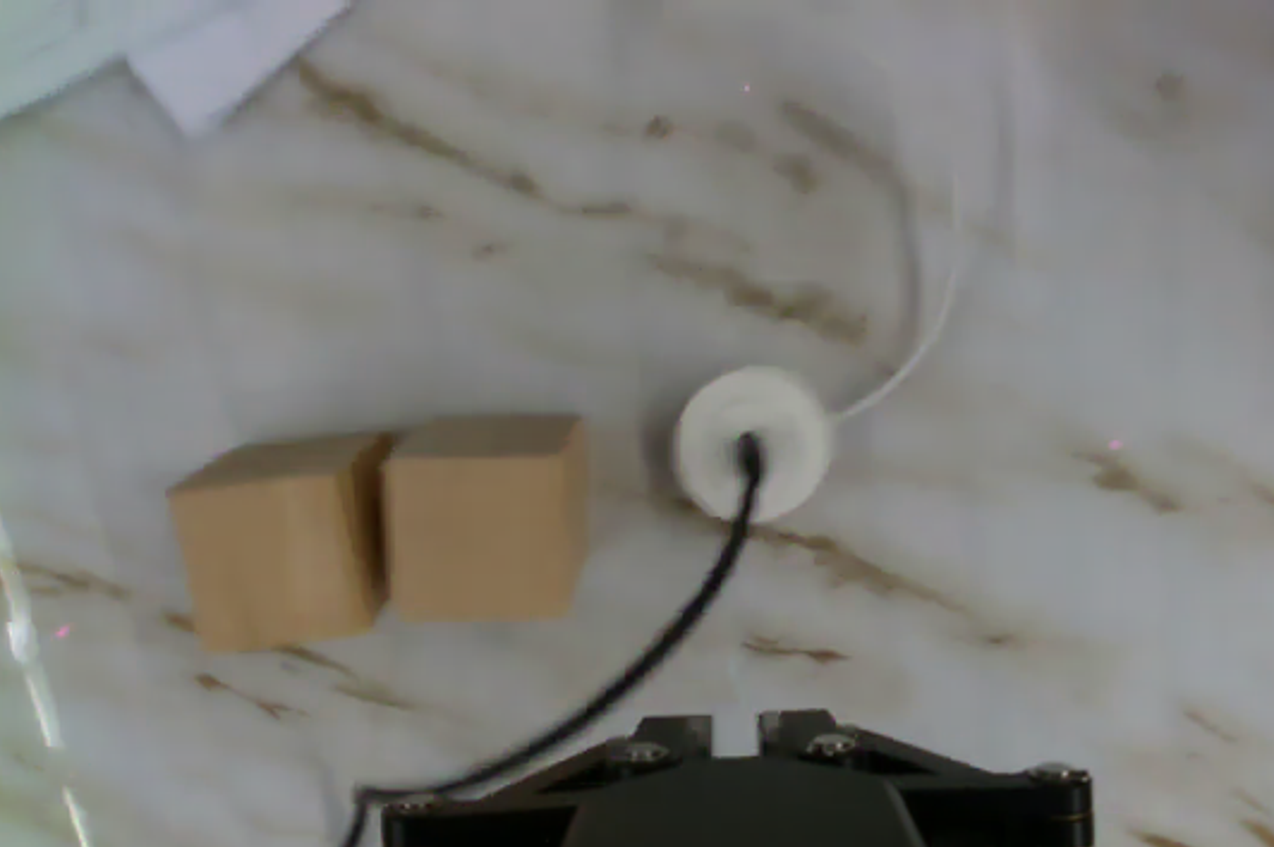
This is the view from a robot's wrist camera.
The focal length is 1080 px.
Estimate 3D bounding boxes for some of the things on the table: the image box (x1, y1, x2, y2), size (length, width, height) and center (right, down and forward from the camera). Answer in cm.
- brown cardboard box: [170, 433, 390, 651], [6.6, 6.6, 5.8], [-12.0, 3.9, 41.8] cm
- brown cardboard box: [383, 416, 587, 620], [6.7, 6.5, 5.7], [-5.0, 3.1, 41.0] cm

